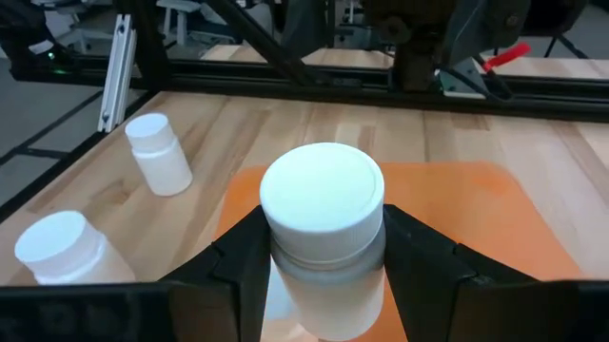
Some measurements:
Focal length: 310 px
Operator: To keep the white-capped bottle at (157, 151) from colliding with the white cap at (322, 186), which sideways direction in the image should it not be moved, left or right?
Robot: right
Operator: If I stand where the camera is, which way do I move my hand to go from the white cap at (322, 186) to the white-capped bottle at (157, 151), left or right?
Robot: left
